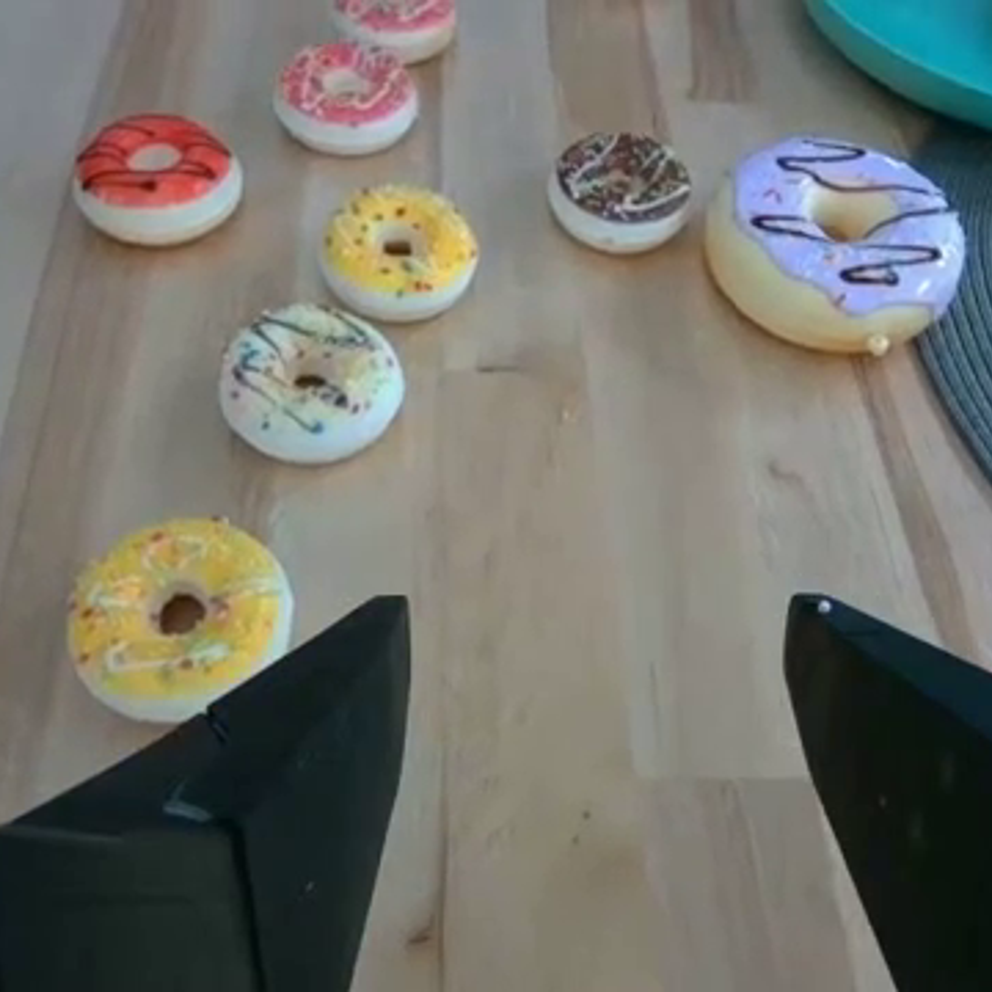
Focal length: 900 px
[request] If this photo is mirrored horizontally, which side of the yellow sprinkled donut at pixel (400, 243) will the lilac-white donut at pixel (833, 246) be on, right or left?
[reply] left
[request] If I tell you to grab whichever is farther left in the image, which do you take, the lilac-white donut at pixel (833, 246) or the yellow sprinkled donut at pixel (400, 243)?
[reply] the yellow sprinkled donut
